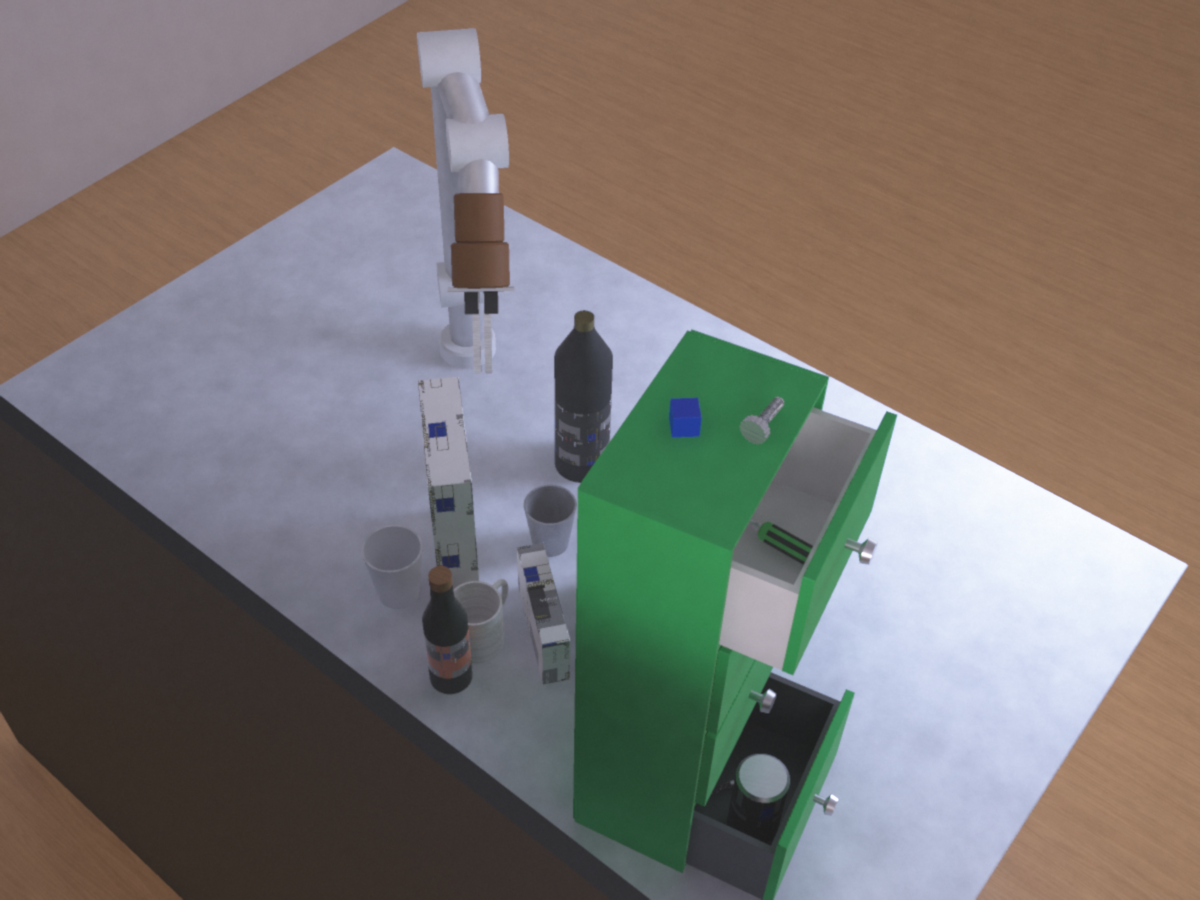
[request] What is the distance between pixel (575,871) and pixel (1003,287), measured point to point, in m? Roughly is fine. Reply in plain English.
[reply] That's roughly 3.1 m.
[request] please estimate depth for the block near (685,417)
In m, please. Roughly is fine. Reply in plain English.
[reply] Roughly 1.2 m.
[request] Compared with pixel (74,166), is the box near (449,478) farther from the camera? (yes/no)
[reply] No.
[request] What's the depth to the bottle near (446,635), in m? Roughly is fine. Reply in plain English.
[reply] 1.7 m, roughly.
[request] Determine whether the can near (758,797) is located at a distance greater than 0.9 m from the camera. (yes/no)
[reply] Yes.
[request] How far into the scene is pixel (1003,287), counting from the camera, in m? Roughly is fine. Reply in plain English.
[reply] Around 3.8 m.
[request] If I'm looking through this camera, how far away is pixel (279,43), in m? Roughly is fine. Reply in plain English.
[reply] Roughly 4.4 m.
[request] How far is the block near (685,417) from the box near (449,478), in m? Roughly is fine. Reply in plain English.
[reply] ~0.5 m
